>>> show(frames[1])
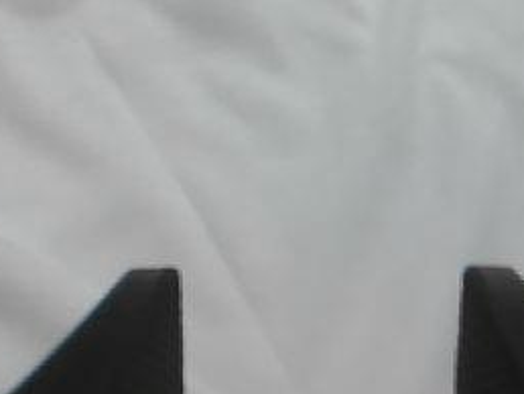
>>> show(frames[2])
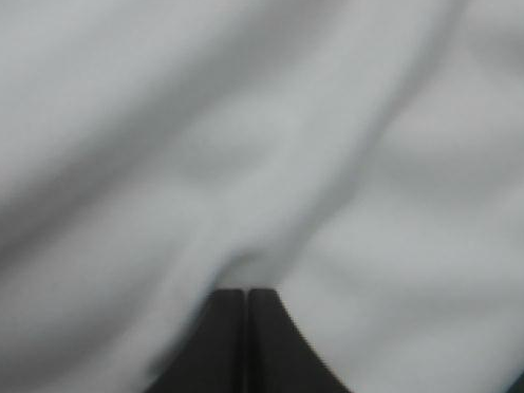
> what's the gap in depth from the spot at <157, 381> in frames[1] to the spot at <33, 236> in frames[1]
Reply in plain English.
Around 19.8 cm deeper.
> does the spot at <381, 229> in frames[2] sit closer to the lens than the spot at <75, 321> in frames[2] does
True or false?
False.
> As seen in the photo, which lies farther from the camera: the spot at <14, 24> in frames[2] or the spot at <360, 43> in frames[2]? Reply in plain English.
Looks like the spot at <360, 43> in frames[2].
